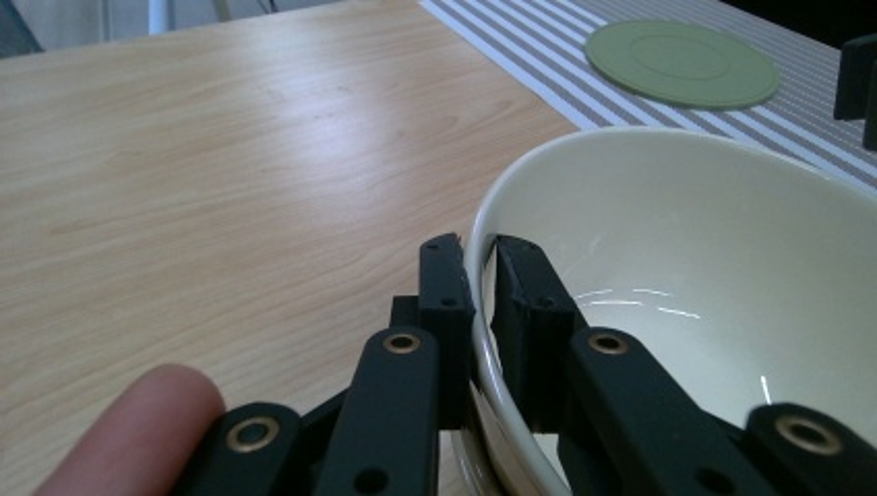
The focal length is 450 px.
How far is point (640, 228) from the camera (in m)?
0.144
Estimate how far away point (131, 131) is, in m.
0.311
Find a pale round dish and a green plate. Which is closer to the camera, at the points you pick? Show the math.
Pale round dish: pixel (708, 242), depth ≈ 14.4 cm
Green plate: pixel (677, 63), depth ≈ 38.3 cm
Compare the depths: 14.4 < 38.3
Answer: pale round dish
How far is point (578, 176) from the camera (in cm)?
12.4
